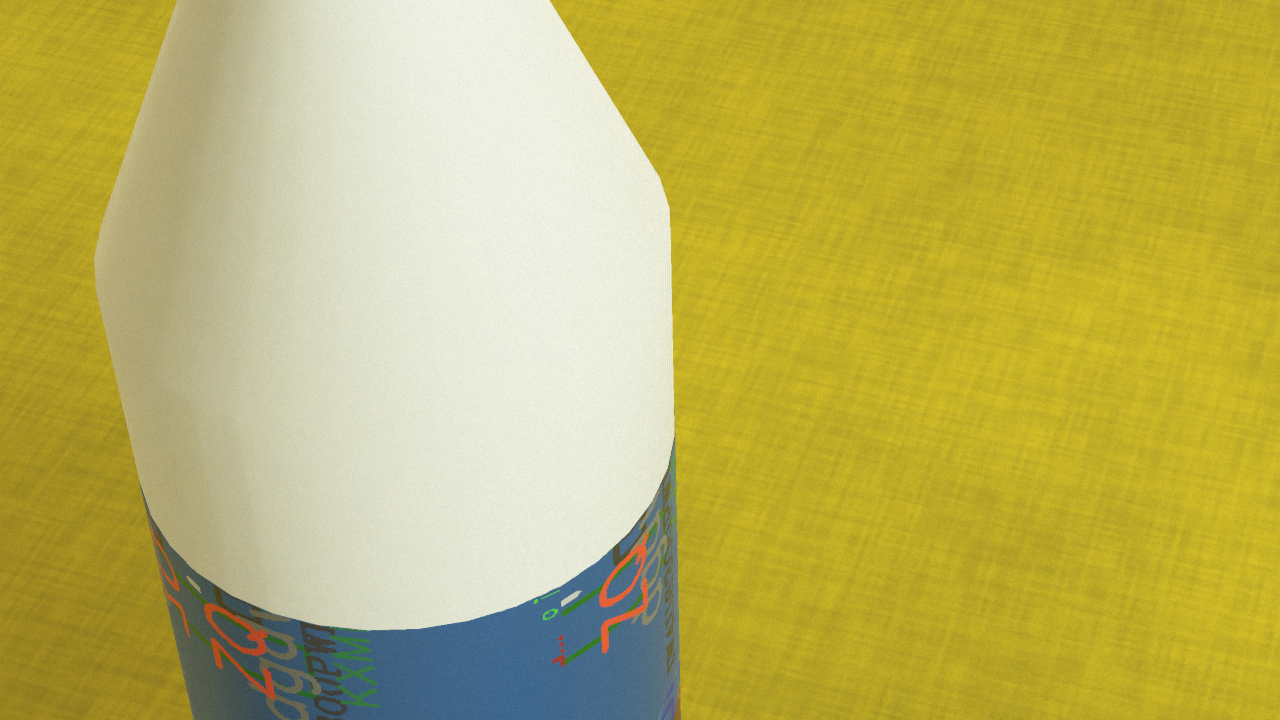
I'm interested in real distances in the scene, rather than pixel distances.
### What distance is there between the spot at pixel [248, 635] and the spot at pixel [1252, 10]?
Straight line: 42.5 cm.

### If I'm looking through this camera, how far away is the spot at pixel [659, 348]?
The depth is 33.3 cm.

### In terms of distance to the camera, which is greater: the spot at pixel [44, 467] or the spot at pixel [409, 610]?
It's the spot at pixel [44, 467].

